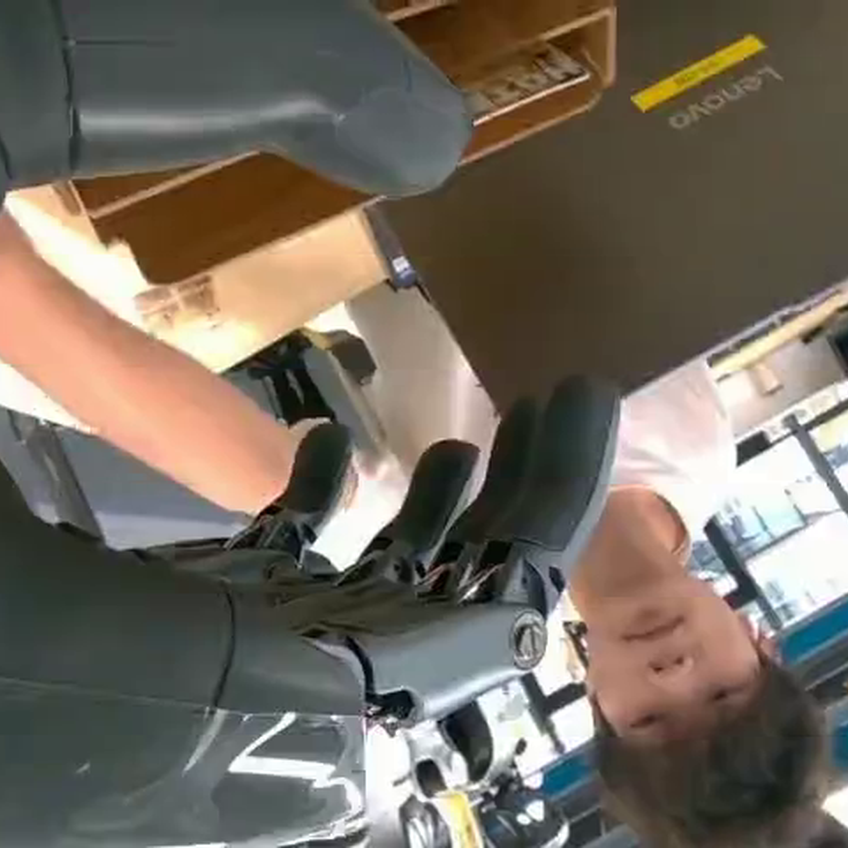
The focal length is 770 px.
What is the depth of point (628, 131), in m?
0.386
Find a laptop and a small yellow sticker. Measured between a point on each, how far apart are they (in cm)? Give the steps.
Laptop: pixel (806, 128), depth ~ 36.4 cm
Small yellow sticker: pixel (734, 53), depth ~ 39.6 cm
Difference across the image ~ 5.7 cm
Depth difference = 39.6 - 36.4 = 3.2 cm
Distance = sqrt(difference across the image**2 + depth difference**2) = sqrt(5.7**2 + 3.2**2) = 6.5 cm
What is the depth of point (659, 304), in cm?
33.8
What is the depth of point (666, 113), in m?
0.387
